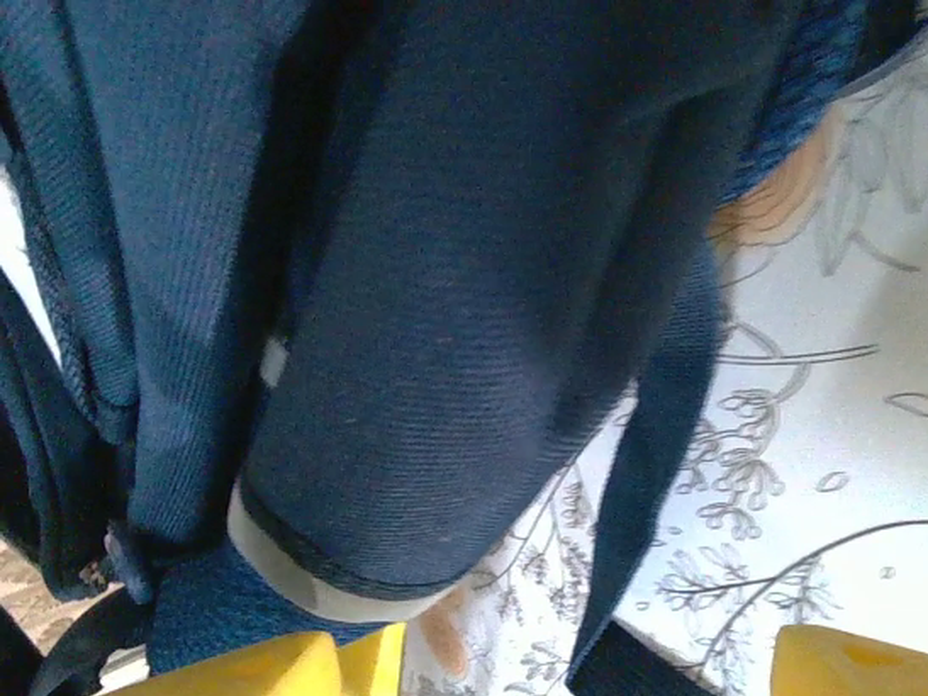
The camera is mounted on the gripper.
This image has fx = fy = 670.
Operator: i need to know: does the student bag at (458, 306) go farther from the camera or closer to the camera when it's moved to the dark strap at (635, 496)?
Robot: farther
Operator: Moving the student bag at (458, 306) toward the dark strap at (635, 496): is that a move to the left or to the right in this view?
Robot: right
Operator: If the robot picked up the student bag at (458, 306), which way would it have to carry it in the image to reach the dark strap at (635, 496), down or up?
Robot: down
